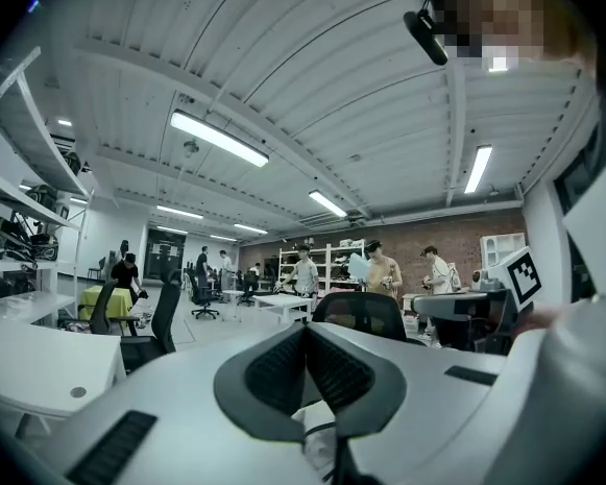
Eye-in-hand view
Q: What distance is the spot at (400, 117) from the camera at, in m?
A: 1.341 meters.
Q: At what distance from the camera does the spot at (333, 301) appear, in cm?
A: I'd say 58.7 centimeters.
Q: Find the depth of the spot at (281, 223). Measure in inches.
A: 202.3 inches.
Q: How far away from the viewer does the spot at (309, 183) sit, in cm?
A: Roughly 294.2 centimeters from the viewpoint.
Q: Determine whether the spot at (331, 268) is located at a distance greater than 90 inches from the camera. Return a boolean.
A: True
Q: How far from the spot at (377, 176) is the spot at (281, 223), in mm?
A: ~3354 millimeters
